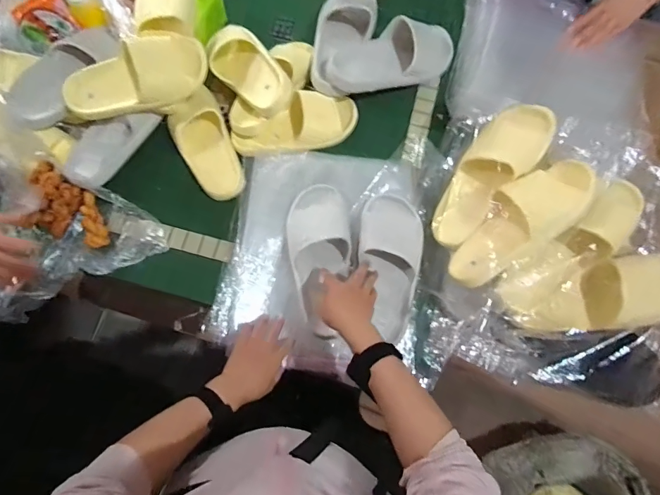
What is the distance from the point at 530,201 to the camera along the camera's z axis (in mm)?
588

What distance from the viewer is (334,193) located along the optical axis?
28.56 inches

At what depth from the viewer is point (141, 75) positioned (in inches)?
25.96

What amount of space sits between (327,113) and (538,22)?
0.451 m

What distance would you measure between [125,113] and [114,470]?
58.1 cm

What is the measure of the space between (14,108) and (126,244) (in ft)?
0.940

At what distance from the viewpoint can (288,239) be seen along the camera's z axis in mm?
694

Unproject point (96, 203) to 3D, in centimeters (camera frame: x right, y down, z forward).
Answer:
(-42.3, -7.8, 70.7)

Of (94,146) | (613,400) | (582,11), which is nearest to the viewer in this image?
(613,400)

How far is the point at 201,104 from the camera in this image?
0.749 metres

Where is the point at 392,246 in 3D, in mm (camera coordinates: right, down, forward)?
(107, 0, 686)

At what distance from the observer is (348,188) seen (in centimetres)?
72.7

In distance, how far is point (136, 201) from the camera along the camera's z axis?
2.348 ft

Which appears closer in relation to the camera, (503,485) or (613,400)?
(503,485)

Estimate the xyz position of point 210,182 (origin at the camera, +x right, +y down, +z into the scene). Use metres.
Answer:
(-0.226, -0.120, 0.741)

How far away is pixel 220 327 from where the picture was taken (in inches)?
26.47

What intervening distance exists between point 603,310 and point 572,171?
0.683 ft

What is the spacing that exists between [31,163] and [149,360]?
741mm

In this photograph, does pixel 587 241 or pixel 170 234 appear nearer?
pixel 587 241

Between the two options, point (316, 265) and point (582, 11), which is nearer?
point (316, 265)

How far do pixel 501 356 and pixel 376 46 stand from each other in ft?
1.971

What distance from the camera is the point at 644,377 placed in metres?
0.634

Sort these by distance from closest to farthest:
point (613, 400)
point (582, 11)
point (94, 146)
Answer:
point (613, 400), point (94, 146), point (582, 11)
